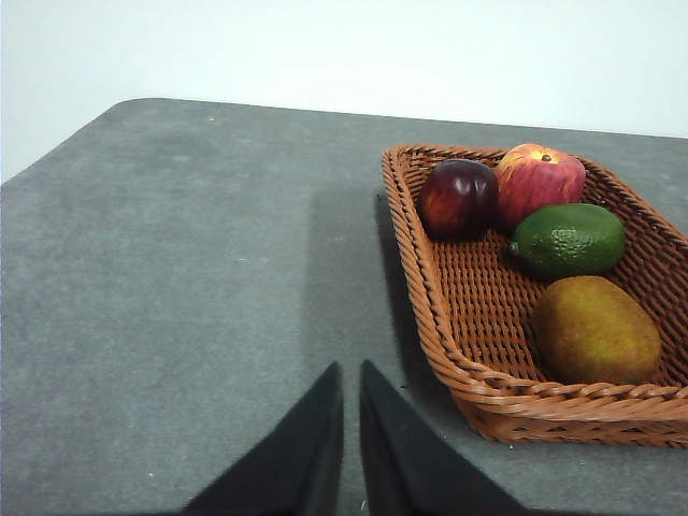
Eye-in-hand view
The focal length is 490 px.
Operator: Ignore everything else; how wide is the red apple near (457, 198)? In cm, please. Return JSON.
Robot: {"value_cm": 6.0}
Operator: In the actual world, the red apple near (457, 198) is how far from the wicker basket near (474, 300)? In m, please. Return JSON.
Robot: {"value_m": 0.081}
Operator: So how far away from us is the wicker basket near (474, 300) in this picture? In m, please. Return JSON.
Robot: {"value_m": 0.333}
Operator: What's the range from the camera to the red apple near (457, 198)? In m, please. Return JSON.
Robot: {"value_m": 0.366}
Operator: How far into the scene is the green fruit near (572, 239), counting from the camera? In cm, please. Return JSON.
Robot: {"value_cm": 33.0}
